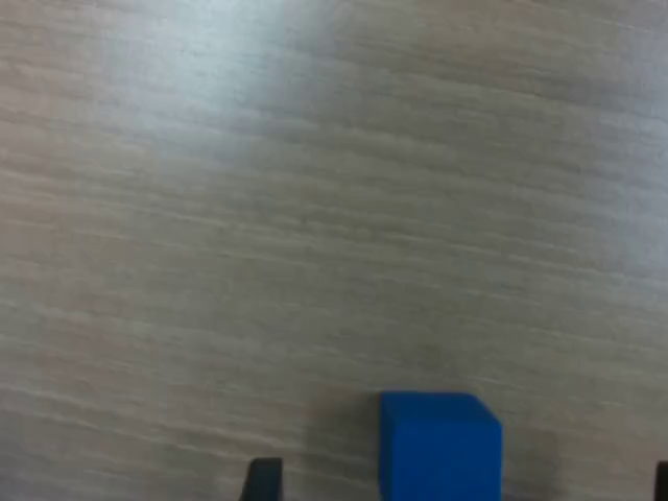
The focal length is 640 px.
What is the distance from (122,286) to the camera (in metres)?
0.168

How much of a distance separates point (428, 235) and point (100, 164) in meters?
0.088

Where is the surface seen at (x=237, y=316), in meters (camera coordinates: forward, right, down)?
(0.169, -0.025, 0.017)

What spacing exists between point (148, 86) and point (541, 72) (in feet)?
0.338

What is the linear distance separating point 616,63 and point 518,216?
0.157 feet

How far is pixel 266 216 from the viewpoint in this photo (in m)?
0.169

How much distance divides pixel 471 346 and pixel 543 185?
4.7cm

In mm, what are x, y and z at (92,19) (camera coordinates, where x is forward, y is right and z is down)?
(167, -62, -60)

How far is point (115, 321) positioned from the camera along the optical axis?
0.168m

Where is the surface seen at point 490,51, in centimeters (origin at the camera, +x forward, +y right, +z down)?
(17.0, 4.1, -5.3)

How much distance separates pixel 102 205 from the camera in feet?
0.550

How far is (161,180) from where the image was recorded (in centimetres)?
16.8

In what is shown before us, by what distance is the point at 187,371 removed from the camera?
16.9 centimetres

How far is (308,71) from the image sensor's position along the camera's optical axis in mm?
169

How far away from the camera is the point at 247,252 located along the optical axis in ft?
0.554

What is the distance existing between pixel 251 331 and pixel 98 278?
0.042 meters

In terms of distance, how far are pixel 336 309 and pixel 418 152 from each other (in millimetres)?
47

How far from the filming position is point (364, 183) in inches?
6.68
